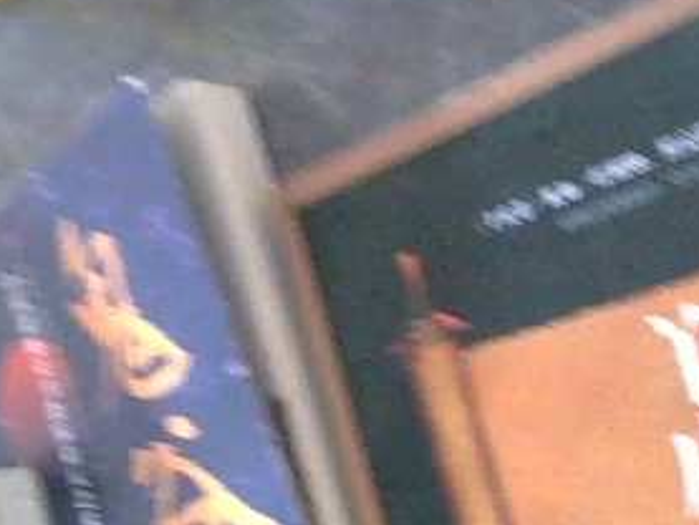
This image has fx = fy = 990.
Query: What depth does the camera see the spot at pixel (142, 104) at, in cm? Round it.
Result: 20 cm
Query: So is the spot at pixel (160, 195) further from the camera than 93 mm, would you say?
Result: yep
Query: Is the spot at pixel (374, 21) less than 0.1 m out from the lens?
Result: nope
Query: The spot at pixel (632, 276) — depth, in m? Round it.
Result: 0.16 m
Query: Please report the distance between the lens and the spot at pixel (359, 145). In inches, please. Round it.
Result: 8 in
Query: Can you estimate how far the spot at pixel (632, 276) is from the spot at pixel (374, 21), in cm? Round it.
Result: 8 cm
